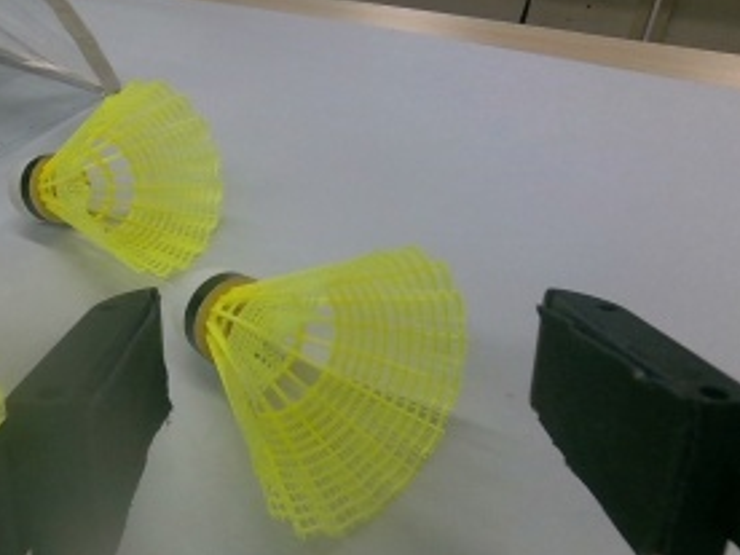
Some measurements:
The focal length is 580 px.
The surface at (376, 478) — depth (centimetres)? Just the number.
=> 14.4
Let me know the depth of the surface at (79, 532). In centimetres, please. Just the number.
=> 6.7
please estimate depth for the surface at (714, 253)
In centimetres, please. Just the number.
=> 21.4
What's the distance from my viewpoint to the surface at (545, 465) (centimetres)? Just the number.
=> 15.1
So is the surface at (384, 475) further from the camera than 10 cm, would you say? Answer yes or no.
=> yes
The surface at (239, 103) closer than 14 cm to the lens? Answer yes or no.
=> no
